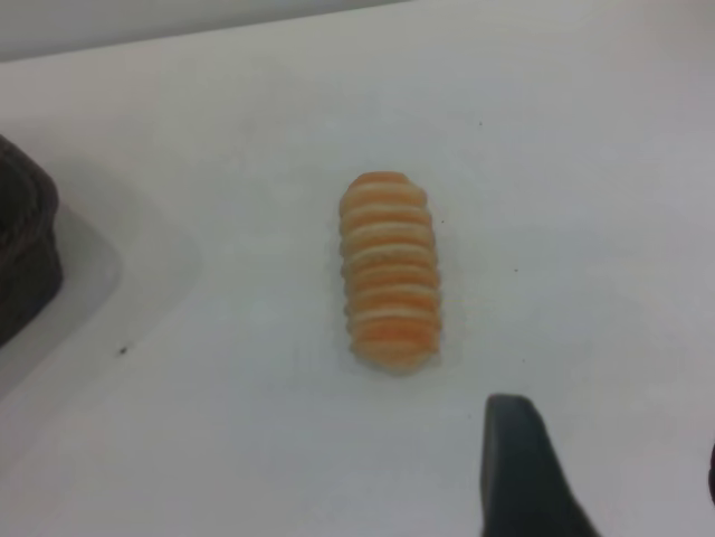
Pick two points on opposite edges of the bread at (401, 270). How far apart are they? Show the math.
Physical span ≈ 6.3 cm
Opposite edges: (342, 275), (438, 268)
Apparent span = √((438 − 342)² + (275 − 268)²) = 96 px
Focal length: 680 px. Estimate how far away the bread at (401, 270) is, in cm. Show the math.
Distance = focal length × physical span / apparent span = 680 × 6.3 / 96 = 44.6 cm
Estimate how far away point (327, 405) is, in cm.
42.8
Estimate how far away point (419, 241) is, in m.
0.446
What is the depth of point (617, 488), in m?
0.378
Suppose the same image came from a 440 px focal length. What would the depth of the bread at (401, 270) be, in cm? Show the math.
Distance = focal length × physical span / apparent span = 440 × 6.3 / 96 = 28.9 cm
